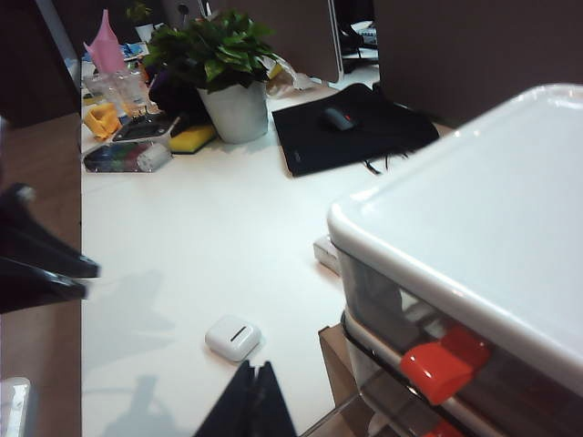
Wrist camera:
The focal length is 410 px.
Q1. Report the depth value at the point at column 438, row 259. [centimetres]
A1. 12.9 centimeters

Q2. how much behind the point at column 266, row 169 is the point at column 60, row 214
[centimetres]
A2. 183.0 centimeters

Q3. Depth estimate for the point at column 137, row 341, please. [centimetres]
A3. 48.6 centimeters

